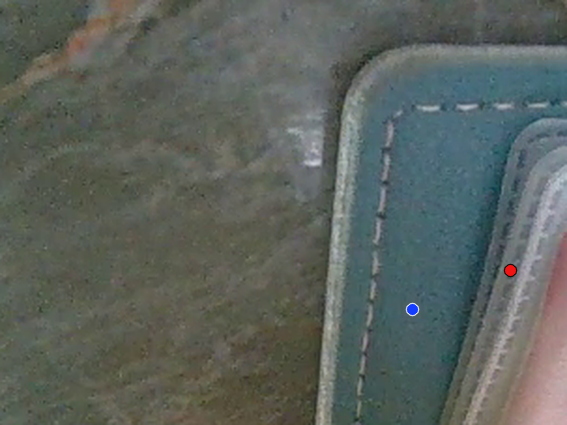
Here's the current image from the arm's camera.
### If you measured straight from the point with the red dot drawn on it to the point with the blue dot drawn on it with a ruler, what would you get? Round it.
~1 cm

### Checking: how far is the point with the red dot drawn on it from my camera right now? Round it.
~6 cm

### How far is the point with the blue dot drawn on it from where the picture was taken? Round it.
~7 cm

